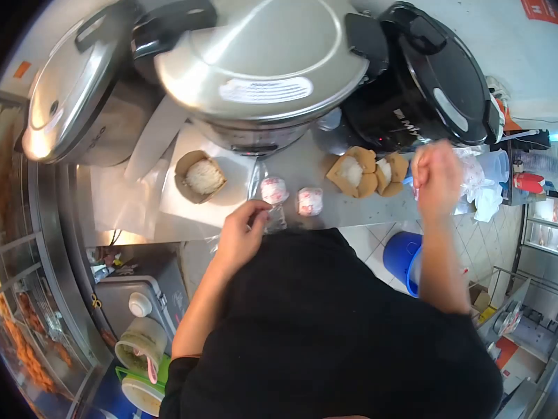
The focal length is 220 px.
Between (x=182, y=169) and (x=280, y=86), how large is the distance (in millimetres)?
363

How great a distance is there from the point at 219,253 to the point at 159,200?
0.349 metres

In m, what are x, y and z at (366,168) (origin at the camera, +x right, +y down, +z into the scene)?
(0.264, -0.129, 0.611)

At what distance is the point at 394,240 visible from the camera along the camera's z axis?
5.420ft

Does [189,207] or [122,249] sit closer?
[189,207]

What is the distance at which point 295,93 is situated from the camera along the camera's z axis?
26.6 cm

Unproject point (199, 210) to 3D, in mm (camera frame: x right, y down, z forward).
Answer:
(-235, 1, 606)

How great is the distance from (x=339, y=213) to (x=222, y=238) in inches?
16.91

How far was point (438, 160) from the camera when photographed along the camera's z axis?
0.655 ft

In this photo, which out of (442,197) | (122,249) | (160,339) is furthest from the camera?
(122,249)

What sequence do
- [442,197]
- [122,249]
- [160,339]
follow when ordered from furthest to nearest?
[122,249], [160,339], [442,197]

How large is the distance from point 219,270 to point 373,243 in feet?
4.954

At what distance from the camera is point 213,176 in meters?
0.570

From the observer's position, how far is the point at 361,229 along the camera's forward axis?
1.488 meters

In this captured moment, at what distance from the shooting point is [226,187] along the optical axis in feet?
2.006

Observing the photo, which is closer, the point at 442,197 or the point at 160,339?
the point at 442,197

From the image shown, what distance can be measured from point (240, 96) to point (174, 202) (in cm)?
44.8

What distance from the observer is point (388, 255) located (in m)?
1.709

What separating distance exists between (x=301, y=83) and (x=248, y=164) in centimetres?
37.4

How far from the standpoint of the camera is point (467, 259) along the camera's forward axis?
6.180 feet

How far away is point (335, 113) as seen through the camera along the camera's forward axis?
0.632 metres

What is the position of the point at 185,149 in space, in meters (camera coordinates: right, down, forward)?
(-0.285, -0.181, 0.591)
